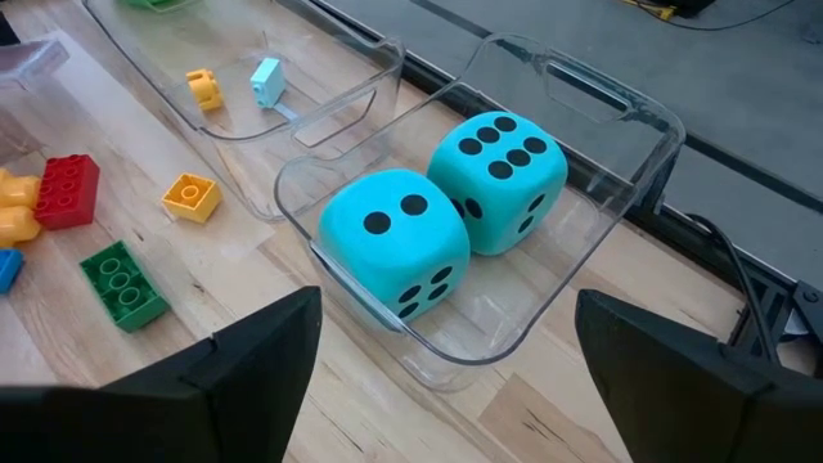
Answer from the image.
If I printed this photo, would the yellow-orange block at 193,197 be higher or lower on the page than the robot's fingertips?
higher
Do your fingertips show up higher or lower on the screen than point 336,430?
higher
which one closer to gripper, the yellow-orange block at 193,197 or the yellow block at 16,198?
yellow-orange block
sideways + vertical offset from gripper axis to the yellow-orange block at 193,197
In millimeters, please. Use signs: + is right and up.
(-192, -38)
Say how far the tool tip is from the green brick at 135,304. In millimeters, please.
276
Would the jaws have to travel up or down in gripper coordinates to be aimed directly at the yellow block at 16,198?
down
